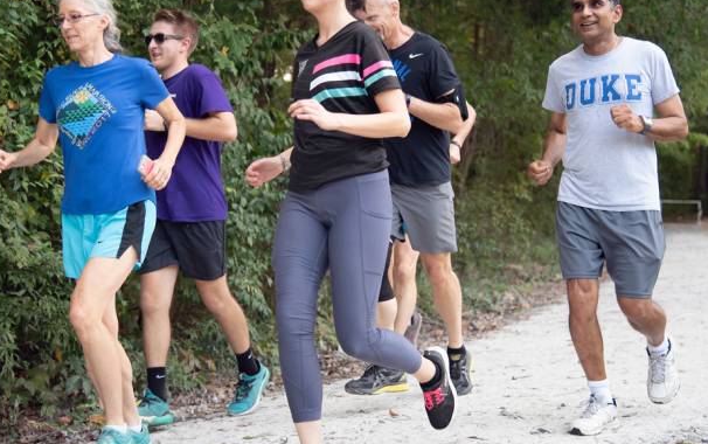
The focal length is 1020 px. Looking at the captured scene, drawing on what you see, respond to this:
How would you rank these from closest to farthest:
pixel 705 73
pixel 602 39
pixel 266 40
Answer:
pixel 602 39 → pixel 266 40 → pixel 705 73

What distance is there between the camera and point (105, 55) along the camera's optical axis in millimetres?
4884

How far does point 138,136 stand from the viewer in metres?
4.86

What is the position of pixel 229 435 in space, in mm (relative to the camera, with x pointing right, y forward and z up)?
(-672, 5529, -1152)

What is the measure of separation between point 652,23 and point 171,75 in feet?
33.4

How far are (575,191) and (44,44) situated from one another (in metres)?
3.40

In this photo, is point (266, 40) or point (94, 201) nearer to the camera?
point (94, 201)

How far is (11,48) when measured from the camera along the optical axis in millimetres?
6099

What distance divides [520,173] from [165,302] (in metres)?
13.9

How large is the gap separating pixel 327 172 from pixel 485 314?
7.01 metres

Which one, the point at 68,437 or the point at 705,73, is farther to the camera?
the point at 705,73

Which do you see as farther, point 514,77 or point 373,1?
point 514,77

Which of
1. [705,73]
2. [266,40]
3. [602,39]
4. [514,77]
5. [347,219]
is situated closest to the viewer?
[347,219]

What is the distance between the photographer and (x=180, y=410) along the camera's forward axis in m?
6.50

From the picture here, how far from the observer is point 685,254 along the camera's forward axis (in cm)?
1781

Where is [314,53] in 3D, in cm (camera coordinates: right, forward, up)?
(-17, 436, 72)

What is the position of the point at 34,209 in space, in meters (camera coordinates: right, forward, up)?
(-1.96, 6.22, 0.07)

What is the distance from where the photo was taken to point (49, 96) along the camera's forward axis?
4.91 m

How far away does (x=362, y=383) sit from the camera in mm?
6254

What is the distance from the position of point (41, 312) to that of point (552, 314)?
6111 millimetres

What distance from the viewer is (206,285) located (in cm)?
591

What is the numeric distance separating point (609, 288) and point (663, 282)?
26.4 inches

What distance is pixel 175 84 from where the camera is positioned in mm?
5786
